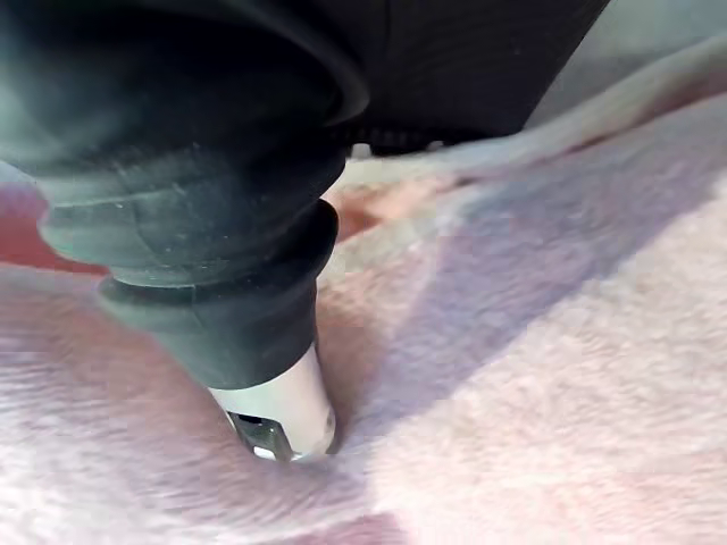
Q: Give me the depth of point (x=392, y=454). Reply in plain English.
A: The distance between the lens and point (x=392, y=454) is 0.102 m.
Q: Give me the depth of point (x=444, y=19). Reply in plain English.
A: The distance between the lens and point (x=444, y=19) is 0.062 m.
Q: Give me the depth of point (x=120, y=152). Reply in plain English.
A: The distance between the lens and point (x=120, y=152) is 0.038 m.
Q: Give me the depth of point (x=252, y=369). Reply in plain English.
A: The distance between the lens and point (x=252, y=369) is 0.068 m.
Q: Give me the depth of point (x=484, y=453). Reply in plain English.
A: The distance between the lens and point (x=484, y=453) is 0.099 m.
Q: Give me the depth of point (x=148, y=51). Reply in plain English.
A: The distance between the lens and point (x=148, y=51) is 0.034 m.
